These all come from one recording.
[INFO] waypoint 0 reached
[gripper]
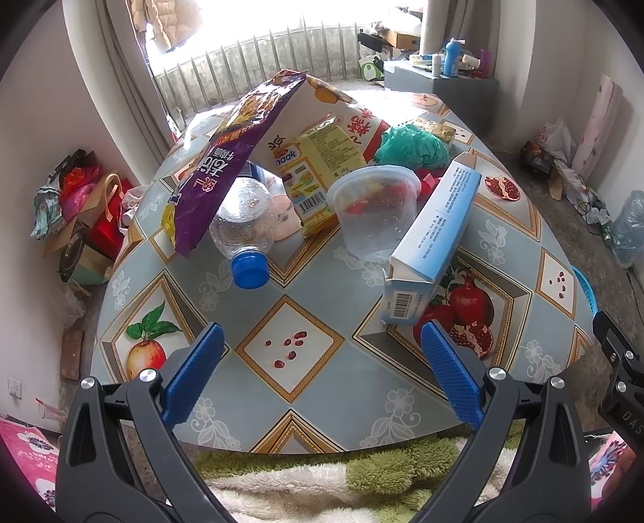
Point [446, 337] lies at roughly 9cm from the camera.
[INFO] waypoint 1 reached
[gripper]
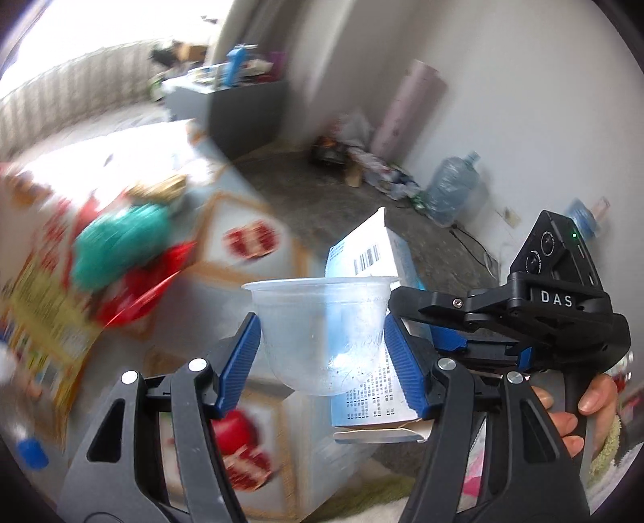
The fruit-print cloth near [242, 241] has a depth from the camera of 26cm.
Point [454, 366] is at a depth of 7cm.
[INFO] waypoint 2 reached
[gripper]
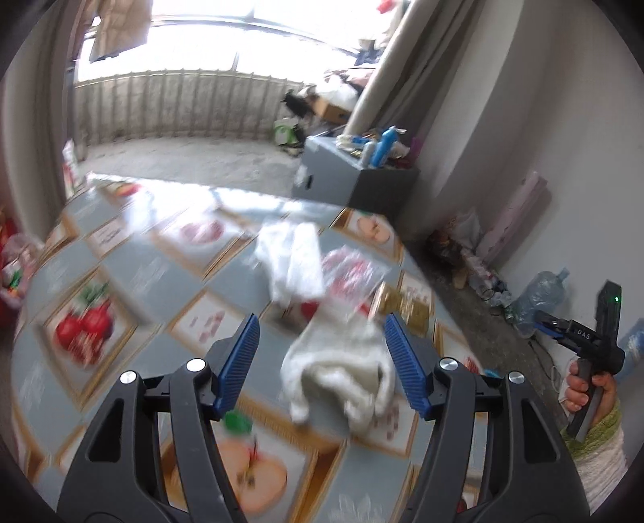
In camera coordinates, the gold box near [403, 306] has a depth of 29cm.
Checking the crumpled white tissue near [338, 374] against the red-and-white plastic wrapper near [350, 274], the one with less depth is the crumpled white tissue.
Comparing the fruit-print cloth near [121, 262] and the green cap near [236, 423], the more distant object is the fruit-print cloth.
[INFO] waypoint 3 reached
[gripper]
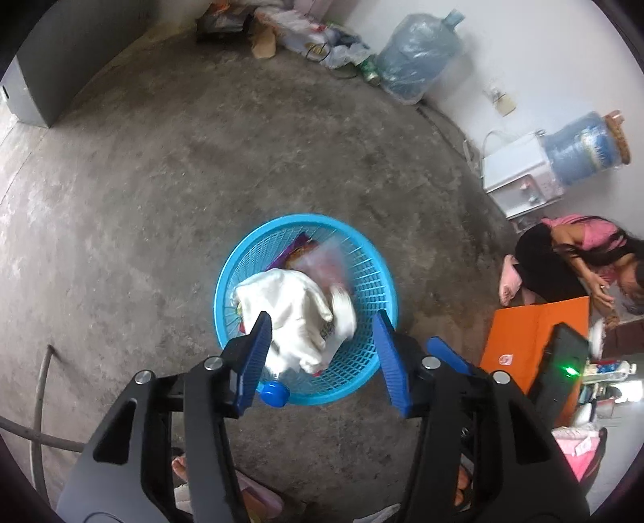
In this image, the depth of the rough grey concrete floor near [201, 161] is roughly 49cm.
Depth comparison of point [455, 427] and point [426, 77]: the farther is point [426, 77].
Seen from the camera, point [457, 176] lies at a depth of 88cm.
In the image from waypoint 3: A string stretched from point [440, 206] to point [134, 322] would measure 92cm.
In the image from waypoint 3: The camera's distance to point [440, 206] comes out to 77cm.
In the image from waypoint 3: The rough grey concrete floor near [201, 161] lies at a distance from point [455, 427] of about 61cm.
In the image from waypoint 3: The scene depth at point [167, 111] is 47cm.
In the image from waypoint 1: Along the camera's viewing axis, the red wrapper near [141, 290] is 16cm out.
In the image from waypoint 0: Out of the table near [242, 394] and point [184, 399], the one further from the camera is the table near [242, 394].
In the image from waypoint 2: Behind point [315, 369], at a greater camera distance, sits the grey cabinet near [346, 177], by 75cm.
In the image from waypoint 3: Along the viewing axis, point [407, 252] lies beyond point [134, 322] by 29cm.
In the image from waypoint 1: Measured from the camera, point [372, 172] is 134cm away.
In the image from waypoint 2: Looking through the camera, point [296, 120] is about 179cm away.
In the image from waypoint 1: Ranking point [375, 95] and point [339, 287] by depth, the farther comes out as point [375, 95].
